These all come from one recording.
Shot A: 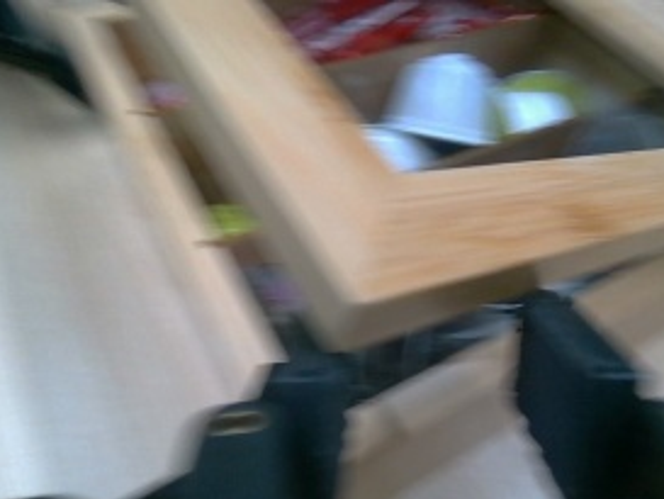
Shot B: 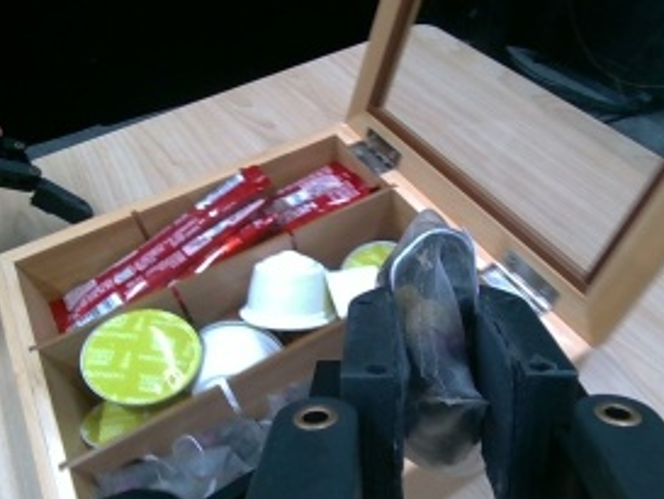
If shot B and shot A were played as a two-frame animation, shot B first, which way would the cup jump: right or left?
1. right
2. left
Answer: 1
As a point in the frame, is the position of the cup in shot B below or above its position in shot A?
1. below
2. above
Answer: 1
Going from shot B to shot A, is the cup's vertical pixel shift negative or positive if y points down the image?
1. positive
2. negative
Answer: 2
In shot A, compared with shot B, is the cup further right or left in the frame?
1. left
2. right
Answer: 2
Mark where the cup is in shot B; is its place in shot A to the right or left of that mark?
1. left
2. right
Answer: 2
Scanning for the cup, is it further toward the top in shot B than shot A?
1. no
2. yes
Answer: 1
